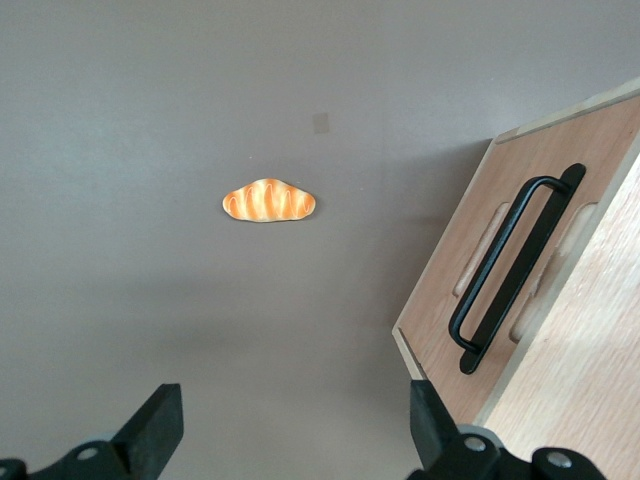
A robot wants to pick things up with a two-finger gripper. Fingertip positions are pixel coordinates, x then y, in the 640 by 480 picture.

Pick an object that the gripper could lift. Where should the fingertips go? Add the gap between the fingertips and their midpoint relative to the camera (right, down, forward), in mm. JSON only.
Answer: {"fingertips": [[269, 172], [270, 226]], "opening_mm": 81, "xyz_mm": [-80, -69, 585]}

